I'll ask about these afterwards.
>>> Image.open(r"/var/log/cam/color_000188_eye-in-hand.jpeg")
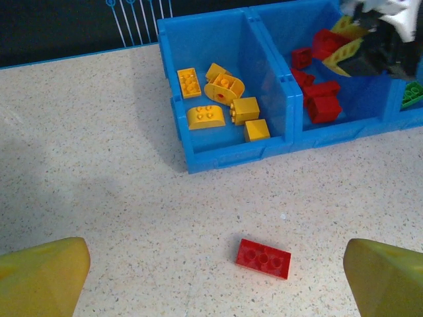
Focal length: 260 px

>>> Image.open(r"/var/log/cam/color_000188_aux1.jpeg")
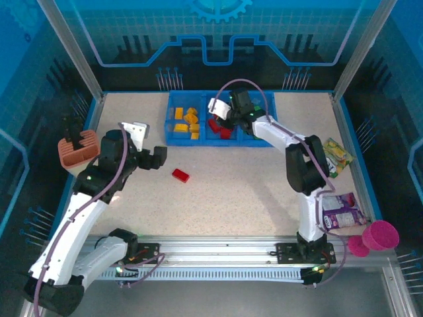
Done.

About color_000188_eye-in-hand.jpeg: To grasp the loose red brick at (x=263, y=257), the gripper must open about 32mm.
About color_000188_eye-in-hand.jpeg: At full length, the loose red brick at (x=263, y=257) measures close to 65mm.
